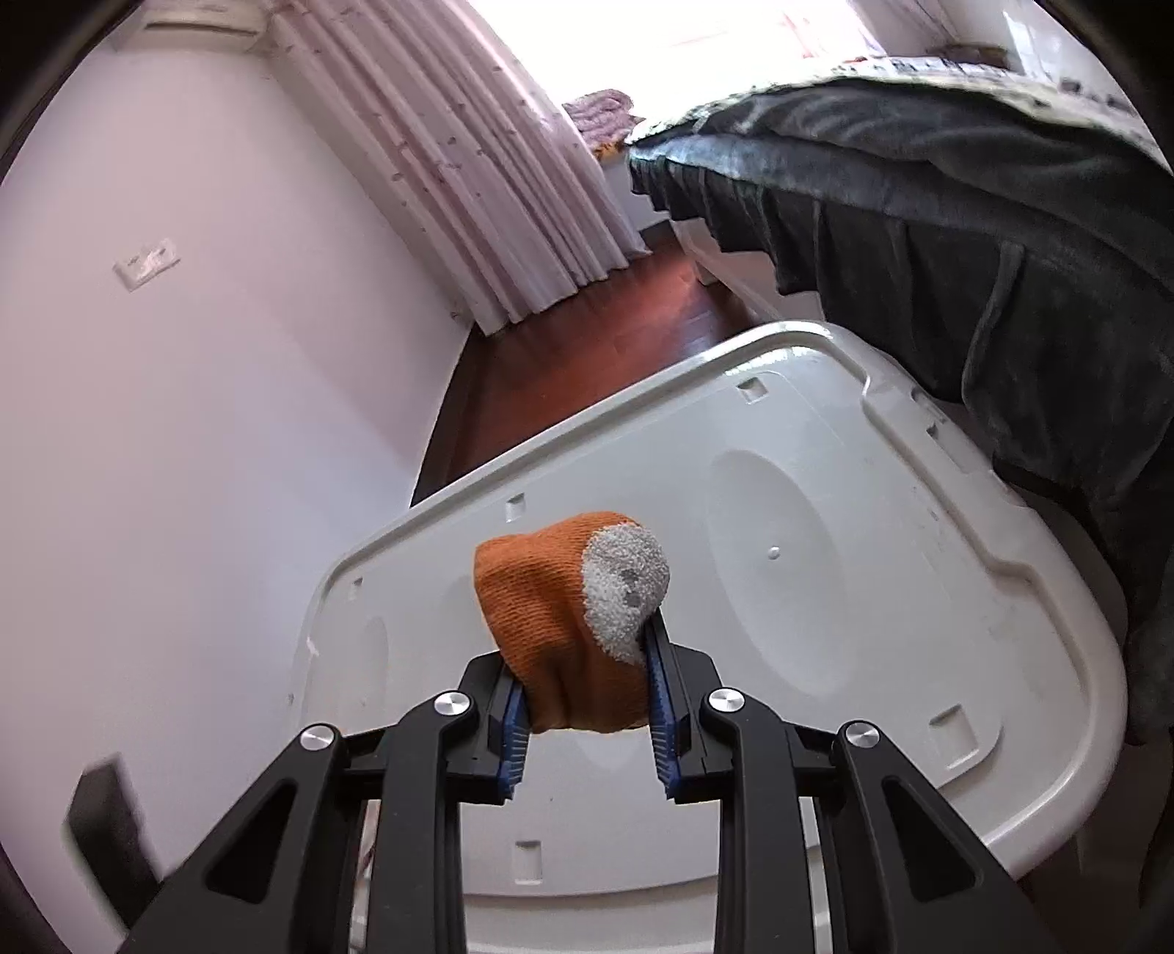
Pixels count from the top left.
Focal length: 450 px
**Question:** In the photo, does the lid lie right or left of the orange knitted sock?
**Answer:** Right

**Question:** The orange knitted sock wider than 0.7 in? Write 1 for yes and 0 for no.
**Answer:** 1

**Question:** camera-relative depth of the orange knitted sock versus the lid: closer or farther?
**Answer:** Closer

